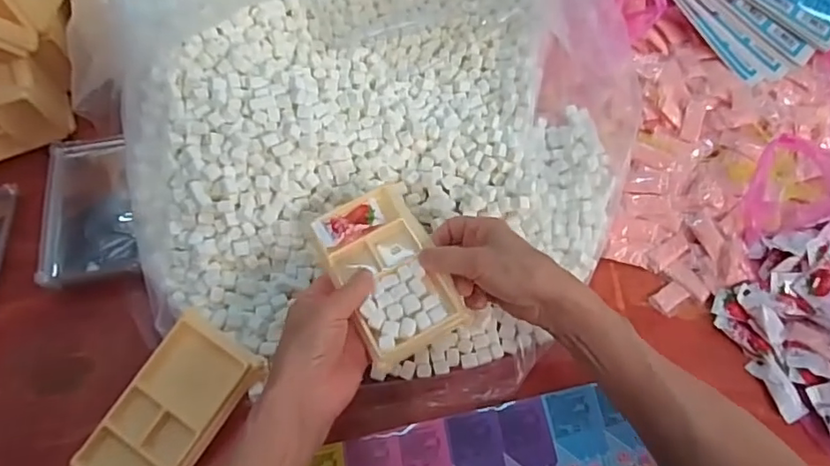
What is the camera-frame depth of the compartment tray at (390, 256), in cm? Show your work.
Edge pixels: (347, 202), (426, 348)
Physical size across the line of sight ≈ 12.8 cm
Size in the image = √((426 − 347)² + (348 − 202)²) = 166 px
Focal length ≈ 560 px
Depth = focal length × physical size / size in the image = 560 × 12.8 / 166 = 43.2 cm
